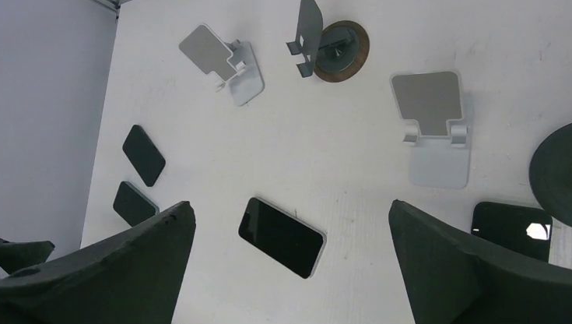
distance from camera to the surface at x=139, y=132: 75cm
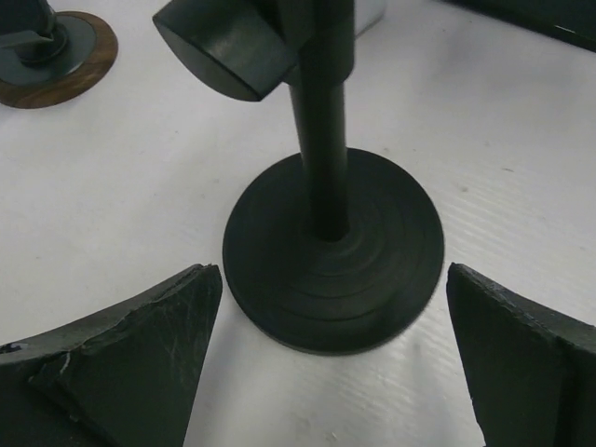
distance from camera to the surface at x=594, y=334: 8cm
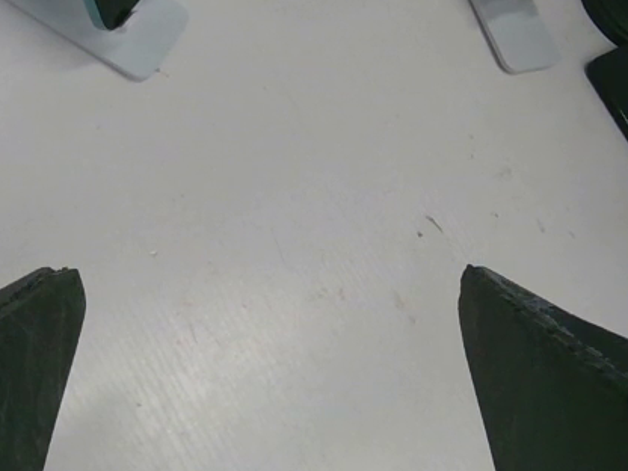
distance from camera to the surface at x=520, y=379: 11cm
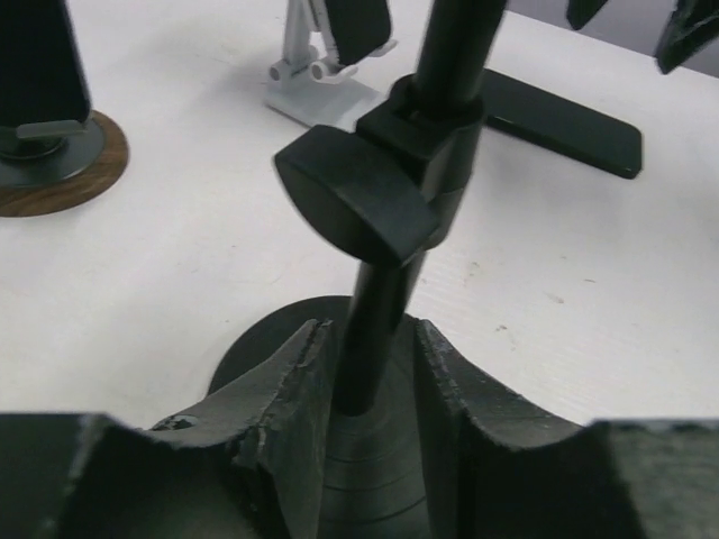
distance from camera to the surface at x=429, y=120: 10cm
